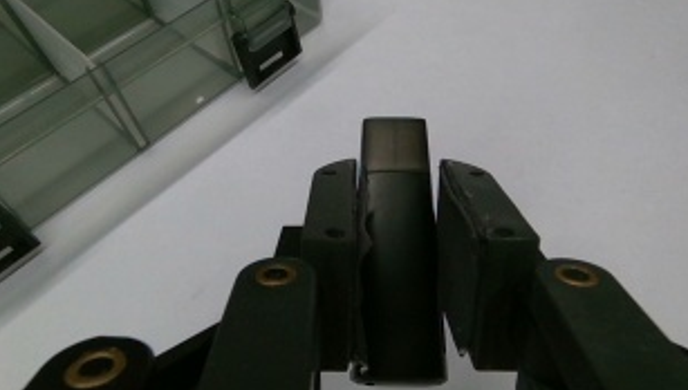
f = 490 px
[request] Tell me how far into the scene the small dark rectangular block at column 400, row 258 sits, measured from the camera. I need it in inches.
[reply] It's about 3.6 inches away.
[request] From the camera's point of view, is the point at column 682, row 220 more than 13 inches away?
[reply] no
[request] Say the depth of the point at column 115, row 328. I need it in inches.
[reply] I'd say 5.8 inches.
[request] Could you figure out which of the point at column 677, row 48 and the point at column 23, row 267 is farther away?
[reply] The point at column 677, row 48 is deeper.
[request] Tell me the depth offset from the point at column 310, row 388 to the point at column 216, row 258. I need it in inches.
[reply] That's about 4.1 inches.
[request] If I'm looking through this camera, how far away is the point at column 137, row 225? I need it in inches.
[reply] I'd say 6.6 inches.
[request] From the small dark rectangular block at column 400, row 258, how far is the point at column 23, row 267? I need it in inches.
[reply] Close to 5.3 inches.
